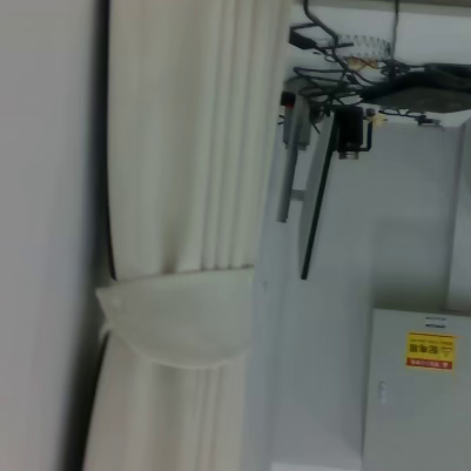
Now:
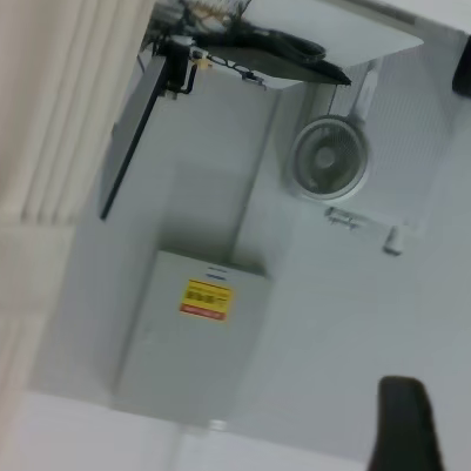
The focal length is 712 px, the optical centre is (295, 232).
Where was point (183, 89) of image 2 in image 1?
[363, 148]
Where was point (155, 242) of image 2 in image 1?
[369, 302]
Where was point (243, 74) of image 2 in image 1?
[418, 120]
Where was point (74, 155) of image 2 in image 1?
[238, 205]
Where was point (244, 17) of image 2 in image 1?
[396, 57]
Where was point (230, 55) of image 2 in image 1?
[398, 102]
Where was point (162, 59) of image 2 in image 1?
[332, 120]
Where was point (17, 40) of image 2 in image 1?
[171, 114]
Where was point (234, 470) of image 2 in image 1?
out of view
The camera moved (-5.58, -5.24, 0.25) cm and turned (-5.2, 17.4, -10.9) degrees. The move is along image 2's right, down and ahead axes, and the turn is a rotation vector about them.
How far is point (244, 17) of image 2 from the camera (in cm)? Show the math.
Same point in image 1: (396, 57)
Lens distortion: small
Without the rotation = (396, 57) rotated by (5.2, -17.4, 10.9) degrees = (218, -10)
Disparity in y = -10 - 17 = -27 px
Pixels from centre = -10 - 232 = -242 px
Depth = (focal length * move down - pixels from centre * move ahead) / disparity = (712 * (-5.24) - (-242) * 0.25) / (-27) = (-3730.88 - (-60.5)) / (-27) = -3670.38 / (-27) = 135.9 cm
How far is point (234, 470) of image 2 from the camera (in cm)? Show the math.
Same point in image 1: out of view, so can't triangulate
Depth by eye: about 303.8 cm
